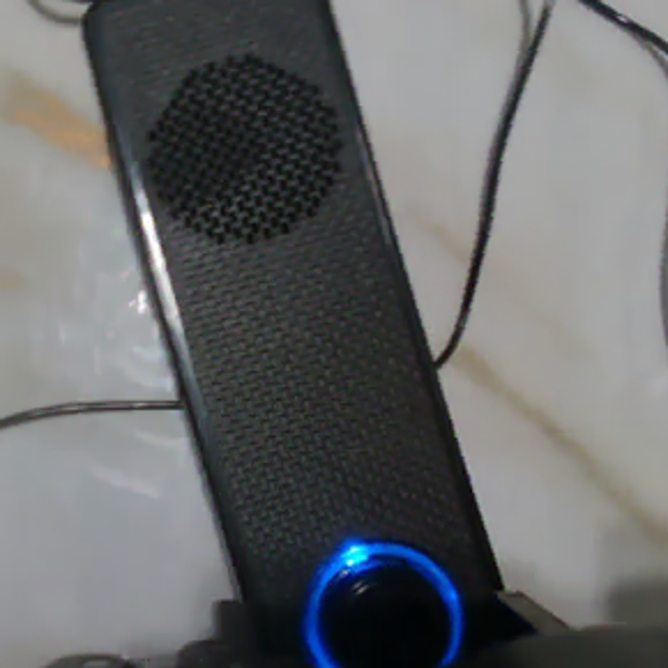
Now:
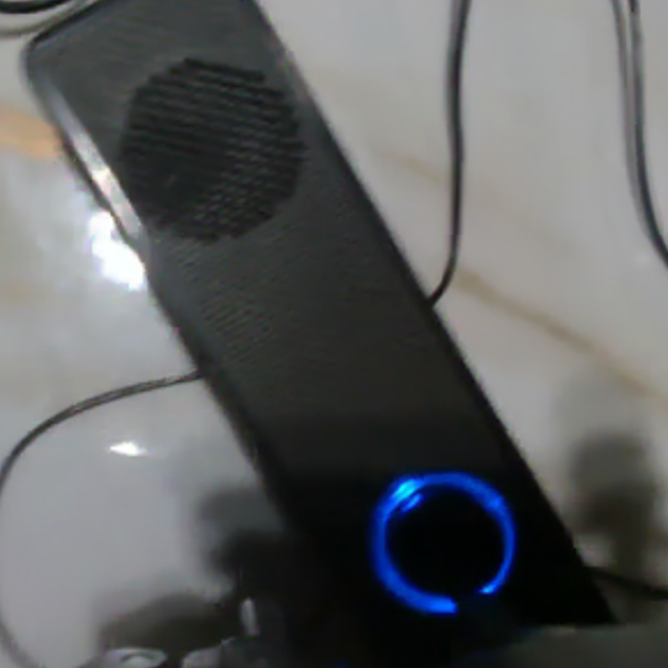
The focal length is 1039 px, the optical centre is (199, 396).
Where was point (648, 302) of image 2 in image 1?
[657, 422]
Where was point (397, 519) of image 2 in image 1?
[338, 585]
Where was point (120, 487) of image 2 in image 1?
[59, 508]
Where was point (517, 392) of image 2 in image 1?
[504, 489]
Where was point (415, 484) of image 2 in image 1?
[368, 550]
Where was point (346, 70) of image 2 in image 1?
[385, 125]
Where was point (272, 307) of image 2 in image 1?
[258, 332]
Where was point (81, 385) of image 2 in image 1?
[50, 390]
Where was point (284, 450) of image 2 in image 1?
[242, 485]
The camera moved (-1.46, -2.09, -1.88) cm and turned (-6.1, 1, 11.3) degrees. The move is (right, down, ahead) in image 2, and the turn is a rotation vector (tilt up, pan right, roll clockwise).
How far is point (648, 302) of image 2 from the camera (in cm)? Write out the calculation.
In image 1: (657, 422)
Lens distortion: small
Corrected for the turn = (657, 422) rotated by (6.1, -1, -11.3) degrees = (624, 223)
Shift in y = 223 − 302 = -79 px
Pixels from centre = 223 − 396 = -173 px
Depth = (focal length × move down − pixels from centre × move ahead) / shift = (1039 × (-2.09) − (-173) × (-1.88)) / (-79) = (-2171.51 − 325.24) / (-79) = -2496.75 / (-79) = 31.6 cm
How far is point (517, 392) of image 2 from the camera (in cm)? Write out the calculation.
In image 1: (504, 489)
Lens distortion: small
Corrected for the turn = (504, 489) rotated by (6.1, -1, -11.3) degrees = (486, 319)
Shift in y = 319 − 392 = -73 px
Pixels from centre = 319 − 396 = -77 px
Depth = (focal length × move down − pixels from centre × move ahead) / shift = (1039 × (-2.09) − (-77) × (-1.88)) / (-73) = (-2171.51 − 144.76) / (-73) = -2316.27 / (-73) = 31.7 cm
